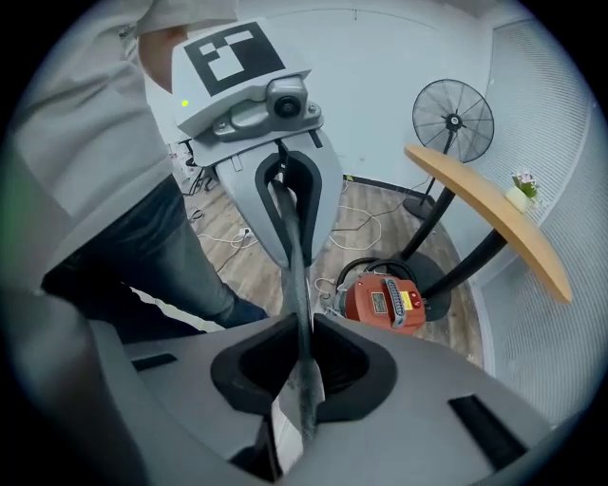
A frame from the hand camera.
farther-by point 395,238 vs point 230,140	1057 mm
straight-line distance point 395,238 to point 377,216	307 mm
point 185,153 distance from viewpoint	1825 mm
